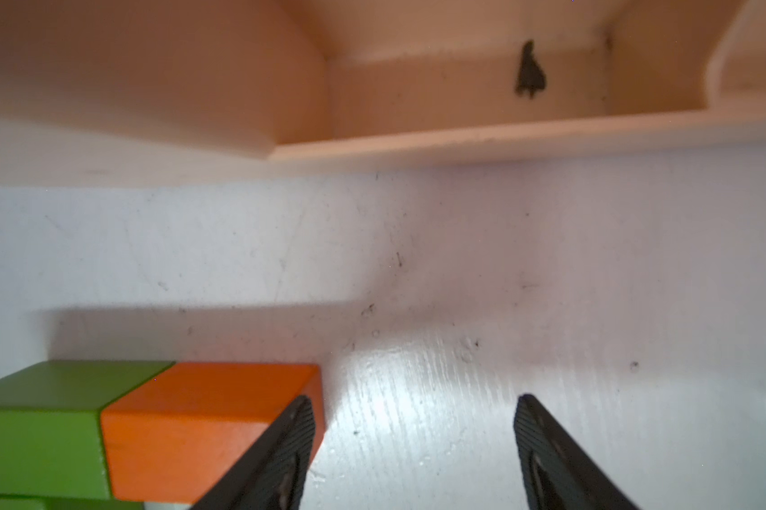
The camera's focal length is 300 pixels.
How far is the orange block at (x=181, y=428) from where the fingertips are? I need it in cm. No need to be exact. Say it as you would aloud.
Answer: Eight centimetres
